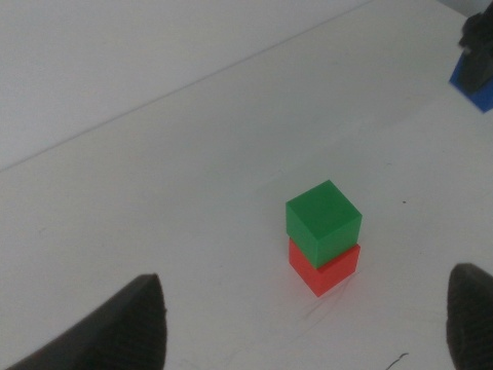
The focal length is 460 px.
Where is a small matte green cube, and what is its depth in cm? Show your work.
Position in the image: (323, 217)
Edges: (303, 193), (343, 252)
Apparent size = sqrt((343 - 303)^2 + (252 - 193)^2) = 71 px
Actual size: about 6.8 cm
Depth = focal length * actual size / apparent size = 460 * 6.8 / 71 = 44.1 cm
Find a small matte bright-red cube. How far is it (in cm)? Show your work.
Position in the image: (323, 278)
Edges: (293, 266), (353, 272)
Apparent size = sqrt((353 - 293)^2 + (272 - 266)^2) = 60 px
Actual size: about 6.3 cm
Depth = focal length * actual size / apparent size = 460 * 6.3 / 60 = 48.3 cm
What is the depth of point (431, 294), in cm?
47.7
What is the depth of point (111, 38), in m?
0.559
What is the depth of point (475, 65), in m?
0.390
